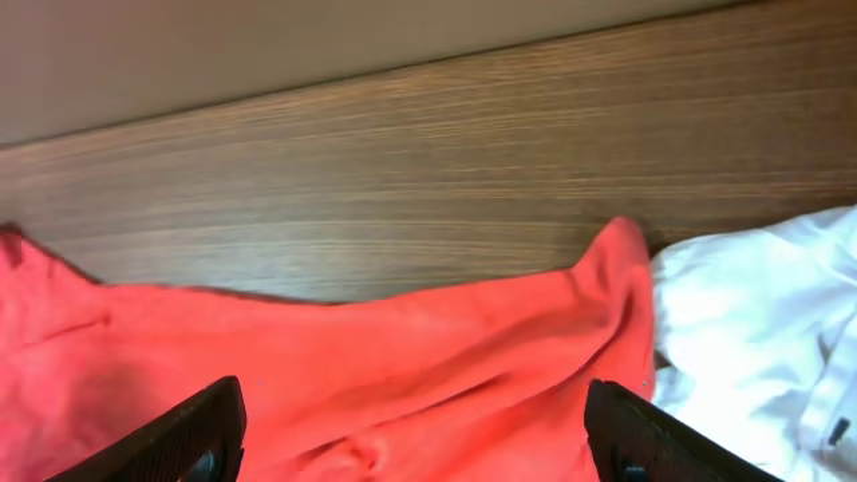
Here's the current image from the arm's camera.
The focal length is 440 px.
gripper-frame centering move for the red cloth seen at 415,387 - 0.2 inches to the left, then 4.7 inches down
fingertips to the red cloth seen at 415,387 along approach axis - 5.2 inches
